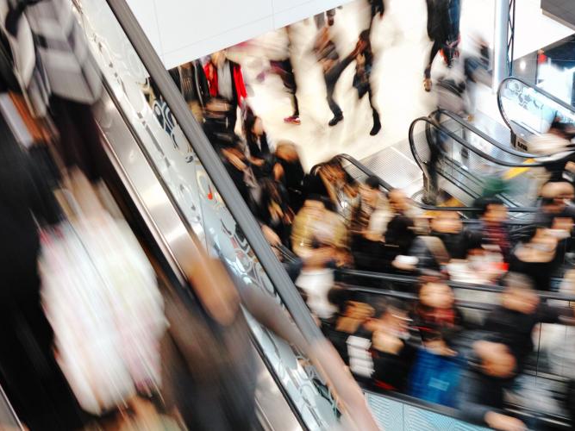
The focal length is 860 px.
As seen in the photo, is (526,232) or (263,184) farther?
(263,184)

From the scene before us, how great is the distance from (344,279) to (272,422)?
2.57 meters

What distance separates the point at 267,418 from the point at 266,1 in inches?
226

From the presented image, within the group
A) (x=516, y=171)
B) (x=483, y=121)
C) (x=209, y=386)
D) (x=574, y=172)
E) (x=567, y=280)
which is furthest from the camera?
(x=483, y=121)

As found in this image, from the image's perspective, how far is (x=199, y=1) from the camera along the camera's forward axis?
7972 millimetres

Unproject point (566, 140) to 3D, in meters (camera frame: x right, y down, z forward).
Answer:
(2.36, -0.63, 7.08)

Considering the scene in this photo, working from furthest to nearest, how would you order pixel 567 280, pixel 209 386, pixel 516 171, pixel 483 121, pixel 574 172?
1. pixel 483 121
2. pixel 516 171
3. pixel 574 172
4. pixel 567 280
5. pixel 209 386

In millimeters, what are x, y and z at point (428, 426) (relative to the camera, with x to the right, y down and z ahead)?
(708, 1058, 4266)

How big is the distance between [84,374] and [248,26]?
555 centimetres

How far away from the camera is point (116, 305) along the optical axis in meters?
3.60

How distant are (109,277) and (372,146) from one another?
282 inches

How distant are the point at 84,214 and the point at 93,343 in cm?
55

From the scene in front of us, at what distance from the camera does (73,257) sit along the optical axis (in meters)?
3.60

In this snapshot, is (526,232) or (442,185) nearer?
(526,232)

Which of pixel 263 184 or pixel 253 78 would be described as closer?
pixel 263 184

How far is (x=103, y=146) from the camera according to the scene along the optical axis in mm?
3904

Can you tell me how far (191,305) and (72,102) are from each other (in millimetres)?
1103

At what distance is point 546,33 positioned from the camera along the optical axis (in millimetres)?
12650

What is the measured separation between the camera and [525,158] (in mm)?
8345

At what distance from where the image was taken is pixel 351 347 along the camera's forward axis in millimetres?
4852

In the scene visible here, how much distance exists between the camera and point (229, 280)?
3570 millimetres

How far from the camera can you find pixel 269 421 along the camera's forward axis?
3.42 m

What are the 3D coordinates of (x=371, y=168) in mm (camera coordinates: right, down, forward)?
(1017, -572, 10420)
